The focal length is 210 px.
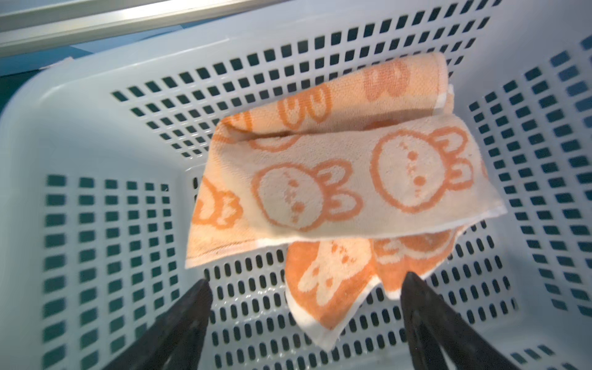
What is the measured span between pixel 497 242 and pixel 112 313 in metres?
0.290

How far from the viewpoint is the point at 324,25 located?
116 millimetres

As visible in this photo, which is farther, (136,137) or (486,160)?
(486,160)

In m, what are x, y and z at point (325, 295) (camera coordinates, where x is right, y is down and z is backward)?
(0.023, 0.090, -0.165)

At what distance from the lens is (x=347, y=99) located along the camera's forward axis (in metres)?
0.146

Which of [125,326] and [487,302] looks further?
[487,302]

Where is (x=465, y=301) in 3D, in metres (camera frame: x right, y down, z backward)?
(0.141, 0.099, -0.173)

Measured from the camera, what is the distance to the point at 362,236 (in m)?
0.126

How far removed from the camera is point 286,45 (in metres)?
0.122

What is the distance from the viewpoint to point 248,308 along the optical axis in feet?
0.585

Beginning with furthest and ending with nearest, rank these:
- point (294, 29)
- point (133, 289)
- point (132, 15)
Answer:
point (132, 15) → point (133, 289) → point (294, 29)

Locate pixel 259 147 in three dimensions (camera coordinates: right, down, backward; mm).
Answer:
(-26, -18, -147)

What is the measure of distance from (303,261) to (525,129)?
0.615 feet

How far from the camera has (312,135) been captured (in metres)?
0.145

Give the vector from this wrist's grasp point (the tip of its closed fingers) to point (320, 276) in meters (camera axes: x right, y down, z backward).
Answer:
(0.020, 0.025, -0.069)

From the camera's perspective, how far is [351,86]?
0.468 feet

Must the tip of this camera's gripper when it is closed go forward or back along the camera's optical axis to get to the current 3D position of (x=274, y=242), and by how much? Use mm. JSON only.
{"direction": "forward", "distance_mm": 41}

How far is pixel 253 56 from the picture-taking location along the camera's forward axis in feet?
0.405

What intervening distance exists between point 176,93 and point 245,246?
0.332 ft

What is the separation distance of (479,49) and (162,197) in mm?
270

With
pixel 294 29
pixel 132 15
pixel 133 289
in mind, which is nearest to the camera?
pixel 294 29

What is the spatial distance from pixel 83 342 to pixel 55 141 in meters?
0.102

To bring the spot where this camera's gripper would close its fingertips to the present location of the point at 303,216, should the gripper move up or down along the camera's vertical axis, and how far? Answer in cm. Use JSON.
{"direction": "up", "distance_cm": 2.5}

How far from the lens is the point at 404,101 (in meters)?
0.147

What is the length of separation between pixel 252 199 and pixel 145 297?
100mm

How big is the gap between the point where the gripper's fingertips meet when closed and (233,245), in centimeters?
6.1
